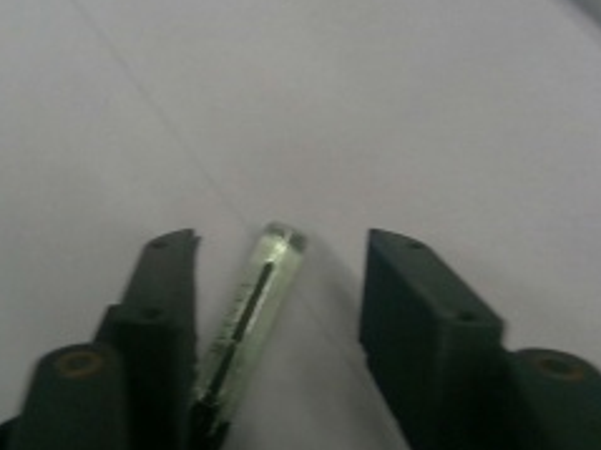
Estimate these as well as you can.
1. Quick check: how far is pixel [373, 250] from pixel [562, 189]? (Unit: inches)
I get 2.2 in.
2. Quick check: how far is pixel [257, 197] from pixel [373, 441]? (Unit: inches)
I get 2.3 in.
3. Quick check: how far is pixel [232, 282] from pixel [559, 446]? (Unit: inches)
I get 3.1 in.
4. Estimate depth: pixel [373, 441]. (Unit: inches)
Approximately 4.5 in.
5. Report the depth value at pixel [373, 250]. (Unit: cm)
It's 9.6 cm away.
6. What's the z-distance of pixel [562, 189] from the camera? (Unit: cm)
Maybe 12.9 cm.
